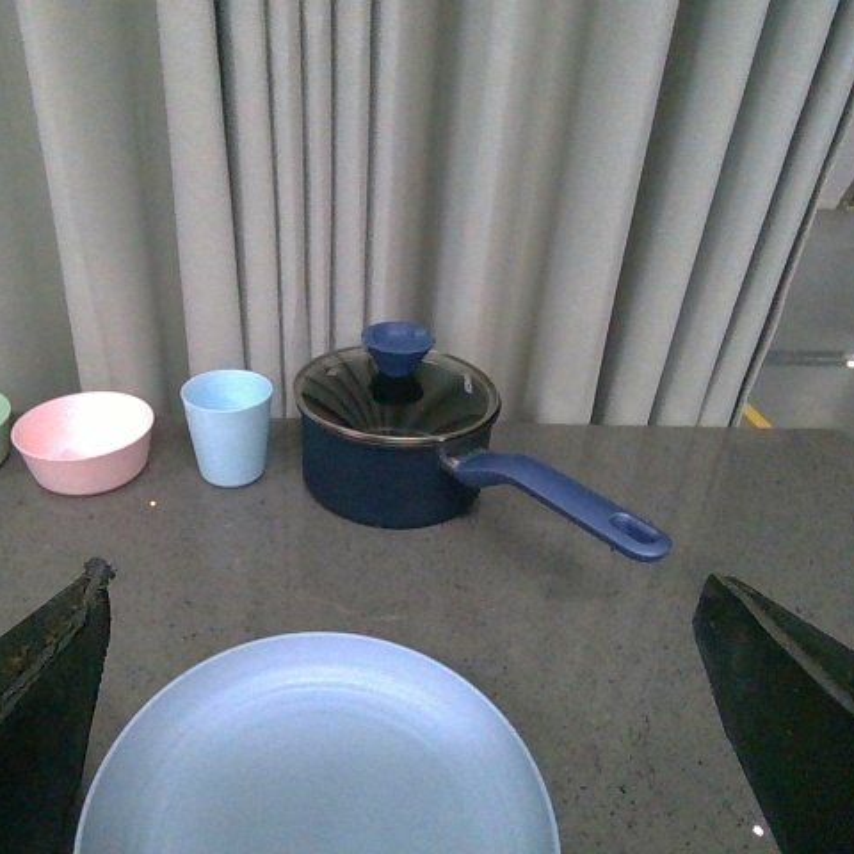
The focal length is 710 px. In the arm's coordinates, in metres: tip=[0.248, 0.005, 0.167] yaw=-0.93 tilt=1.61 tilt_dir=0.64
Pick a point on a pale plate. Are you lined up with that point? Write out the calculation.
Pale plate: pixel (296, 742)
Going straight down, the gripper lands: below the image
Error right in the image ≈ -0.038 m
Error up in the image ≈ 0.192 m
Image right, in the arm's axes = (cos(yaw), sin(yaw)) = (cos(-0.93), sin(-0.93)) = (0.598, -0.802)
Image up, in the arm's axes = (-sin(yaw), cos(yaw)) = (0.802, 0.598)
Move = error right * image right + error up * image up = -0.038 * (0.598, -0.802) + 0.192 * (0.802, 0.598) = (0.131, 0.145) m
New position = tip + move = (0.248, 0.005) + (0.131, 0.145) = (0.379, 0.150) m
Length of the move = sqrt(0.131^2 + 0.145^2) = 0.195 m
Lined up (within 0.02 m)? 0.195 >= 0.02, so no
